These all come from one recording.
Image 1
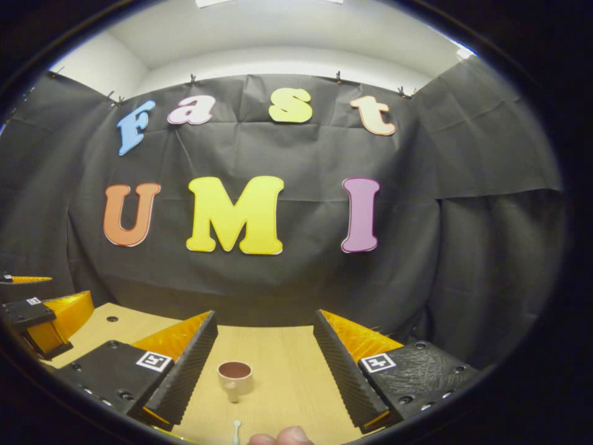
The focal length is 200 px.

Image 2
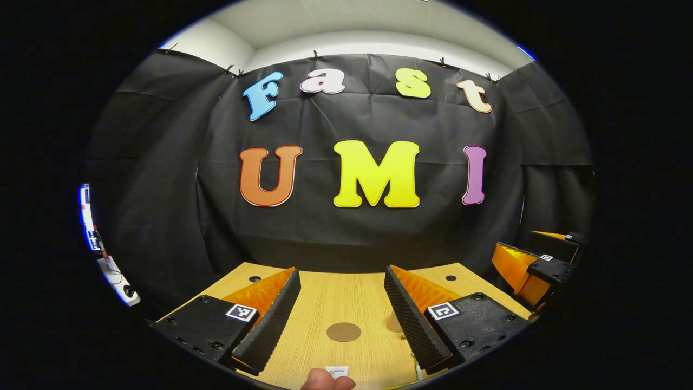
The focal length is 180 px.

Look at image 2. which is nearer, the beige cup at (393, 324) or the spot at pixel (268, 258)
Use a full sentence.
Of the beige cup at (393, 324) and the spot at pixel (268, 258), the lower depth value goes to the beige cup at (393, 324).
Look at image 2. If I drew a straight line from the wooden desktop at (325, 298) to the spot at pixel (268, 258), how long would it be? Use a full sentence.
The wooden desktop at (325, 298) and the spot at pixel (268, 258) are 34.0 cm apart.
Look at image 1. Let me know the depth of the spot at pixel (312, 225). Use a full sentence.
The spot at pixel (312, 225) is at a depth of 69.5 cm.
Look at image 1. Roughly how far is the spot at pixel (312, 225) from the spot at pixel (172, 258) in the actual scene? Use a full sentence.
A straight line from the spot at pixel (312, 225) to the spot at pixel (172, 258) would be 53.4 cm long.
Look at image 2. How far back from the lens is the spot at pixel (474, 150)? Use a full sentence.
Judging by eye, the spot at pixel (474, 150) is 62.0 cm from the camera.
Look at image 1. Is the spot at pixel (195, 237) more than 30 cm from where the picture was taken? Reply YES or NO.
YES.
